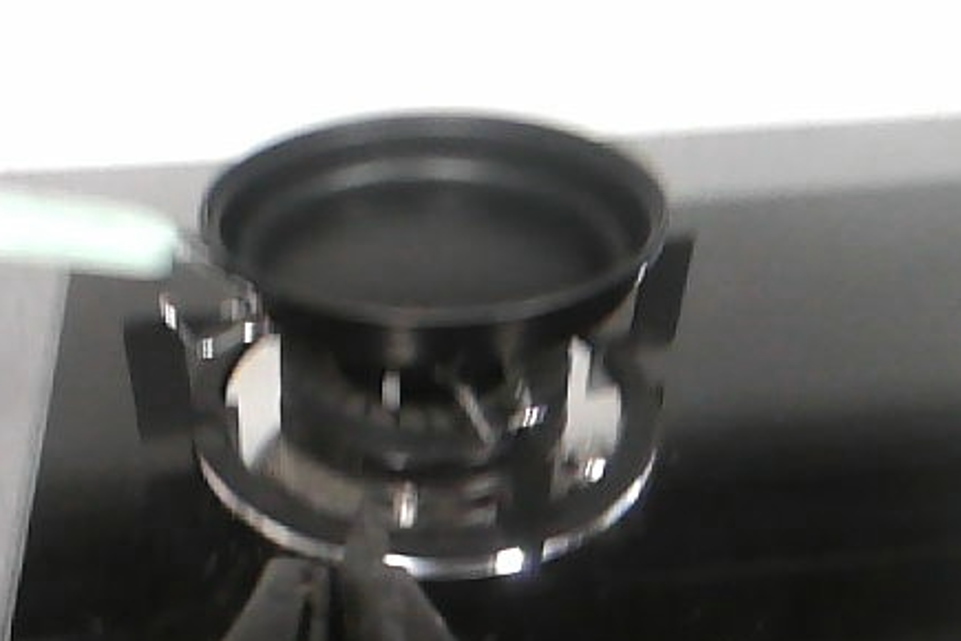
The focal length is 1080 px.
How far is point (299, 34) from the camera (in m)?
0.608
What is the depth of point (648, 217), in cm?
38.0
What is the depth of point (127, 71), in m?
0.609
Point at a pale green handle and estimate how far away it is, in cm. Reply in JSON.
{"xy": [9, 224], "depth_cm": 31.9}
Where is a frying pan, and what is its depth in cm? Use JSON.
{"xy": [407, 242], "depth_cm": 42.2}
